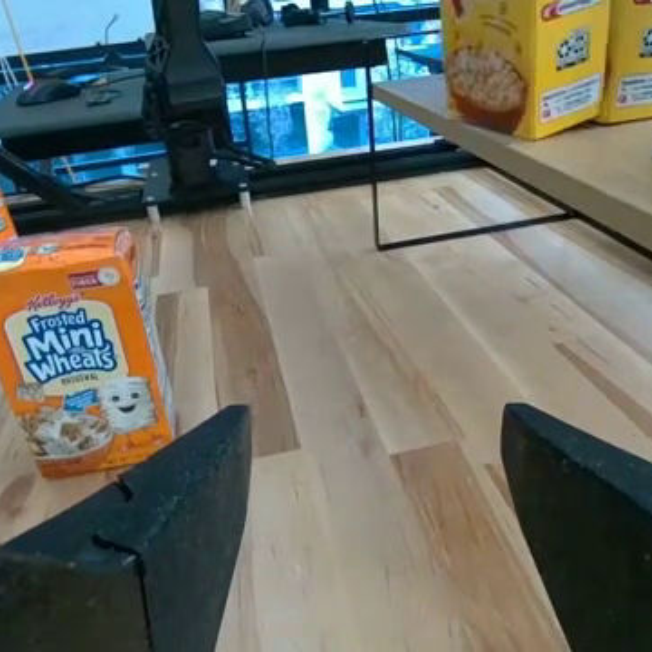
**Question:** How much more must the gripper move forward for its fingers to be level with the orange-red box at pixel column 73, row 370?
**Answer:** Around 168 millimetres

**Question:** Please say whether the orange-red box lies to the right of the robot's hand.
**Answer:** No

